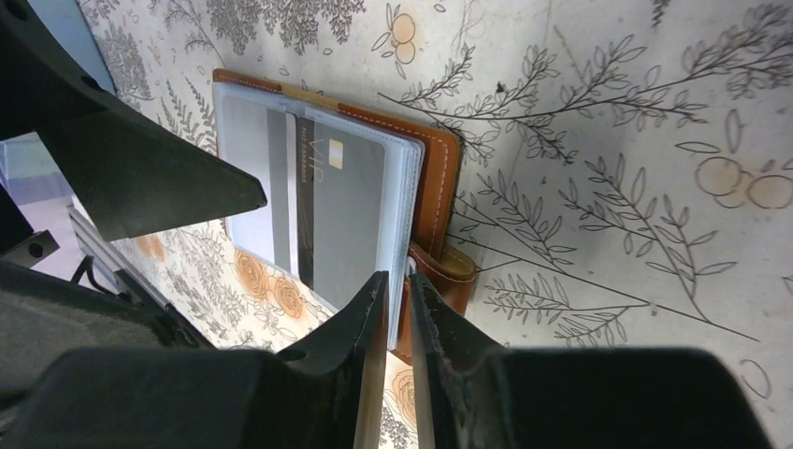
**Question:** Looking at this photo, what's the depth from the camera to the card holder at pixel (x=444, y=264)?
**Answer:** around 153 millimeters

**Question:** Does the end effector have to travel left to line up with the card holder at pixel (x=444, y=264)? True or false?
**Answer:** false

